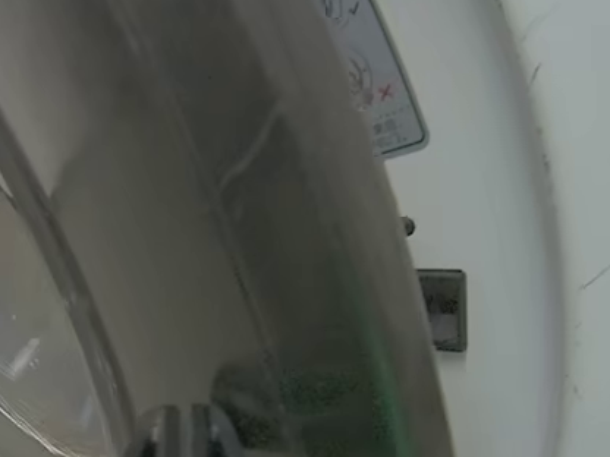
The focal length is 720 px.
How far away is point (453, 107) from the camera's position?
180 mm

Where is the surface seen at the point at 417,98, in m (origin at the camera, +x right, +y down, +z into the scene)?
(0.026, -0.030, 0.184)

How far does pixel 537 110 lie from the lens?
0.16 meters

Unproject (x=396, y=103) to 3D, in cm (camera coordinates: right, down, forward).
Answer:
(2.1, -3.0, 18.7)

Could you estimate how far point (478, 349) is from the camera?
19.9cm

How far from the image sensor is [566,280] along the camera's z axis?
16.9 centimetres

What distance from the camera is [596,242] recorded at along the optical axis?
0.16 m

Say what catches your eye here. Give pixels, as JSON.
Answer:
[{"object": "door", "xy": [163, 151]}]

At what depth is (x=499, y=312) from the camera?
193mm

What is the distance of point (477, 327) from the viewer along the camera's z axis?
0.649 feet

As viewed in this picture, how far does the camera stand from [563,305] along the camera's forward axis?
17.2 cm
